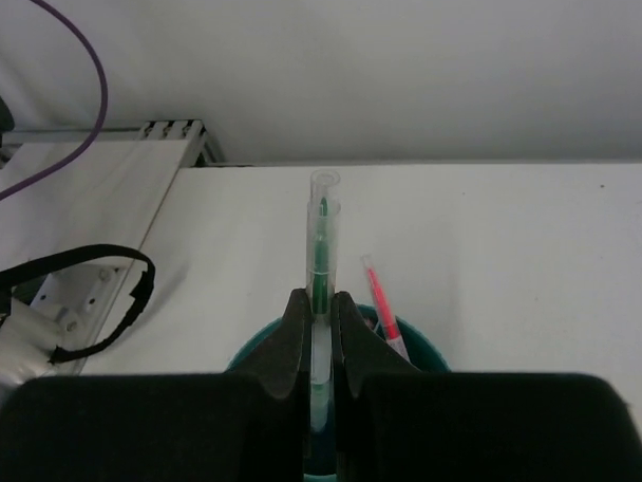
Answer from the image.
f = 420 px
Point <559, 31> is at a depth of 405 mm.
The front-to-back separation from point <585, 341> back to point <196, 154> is 252 mm.
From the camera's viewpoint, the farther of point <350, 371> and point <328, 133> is point <328, 133>.
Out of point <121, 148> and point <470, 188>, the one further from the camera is point <121, 148>.
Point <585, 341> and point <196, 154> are 492 mm apart.
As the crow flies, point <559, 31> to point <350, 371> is 463 mm.
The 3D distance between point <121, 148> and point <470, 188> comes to 448 mm.
